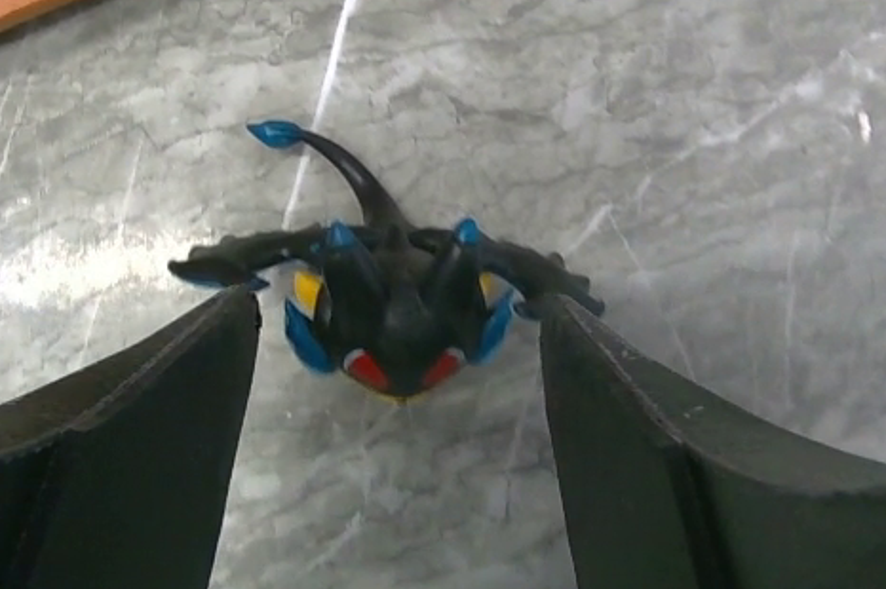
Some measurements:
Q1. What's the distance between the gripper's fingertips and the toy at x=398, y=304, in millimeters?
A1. 10

